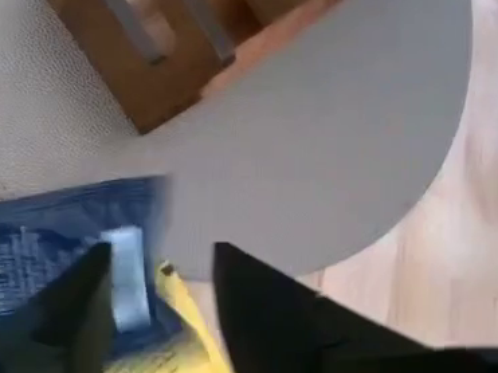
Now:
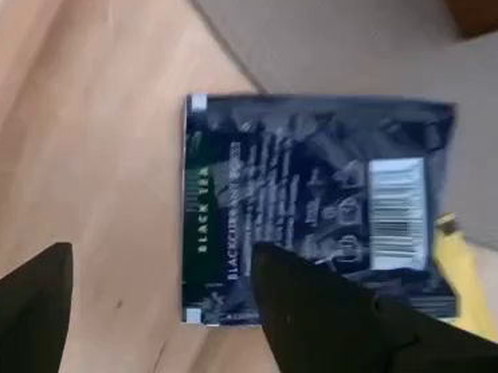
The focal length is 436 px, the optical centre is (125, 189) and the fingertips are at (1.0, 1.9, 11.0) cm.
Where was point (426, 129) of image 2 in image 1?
[133, 204]
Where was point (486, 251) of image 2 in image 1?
[195, 283]
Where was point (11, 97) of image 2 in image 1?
out of view
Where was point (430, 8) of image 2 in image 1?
[114, 117]
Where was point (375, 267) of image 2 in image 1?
[115, 317]
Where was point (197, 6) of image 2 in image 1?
out of view
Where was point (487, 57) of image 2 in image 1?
[163, 142]
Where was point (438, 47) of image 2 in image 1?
[126, 143]
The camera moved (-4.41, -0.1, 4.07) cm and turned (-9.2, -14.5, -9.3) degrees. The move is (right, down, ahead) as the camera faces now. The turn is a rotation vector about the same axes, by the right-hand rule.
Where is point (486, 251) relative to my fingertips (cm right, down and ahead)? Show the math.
Same point in image 1: (195, 283)
Lens distortion: small
With the camera's turn undone = (195, 283) rotated by (9.2, 14.5, 9.3) degrees = (300, 235)
Parallax in x = 300 - 486 = -186 px
Pixels from centre = 300 - 125 = 175 px
Depth = (focal length * move right - pixels from centre * move ahead) / parallax = (436 * (-4.41) - 175 * 4.07) / (-186) = (-1922.76 - 712.25) / (-186) = -2635.01 / (-186) = 14.2 cm
Right of the camera: about 11.9 cm
Down from the camera: about 2.1 cm
Offset = (right, down, depth) - fingertips = (11.9, 2.1, 14.2) - (1.0, 1.9, 11.0) = (10.9, 0.2, 3.2) cm
Between the fingers? no
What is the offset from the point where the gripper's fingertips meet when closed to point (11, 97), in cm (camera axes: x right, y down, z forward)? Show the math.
Same point in image 1: out of view, so can't triangulate
Estimated depth: about 11.5 cm
Right of the camera = (x - centre x) * depth / focal length = (11 - 125) * 11.5 / 436 = -3.0 cm
Down from the camera = (y - centre y) * depth / focal length = (97 - 189) * 11.5 / 436 = -2.4 cm
Offset = (right, down, depth) - fingertips = (-3.0, -2.4, 11.5) - (1.0, 1.9, 11.0) = (-4.0, -4.3, 0.5) cm
Between the fingers? no
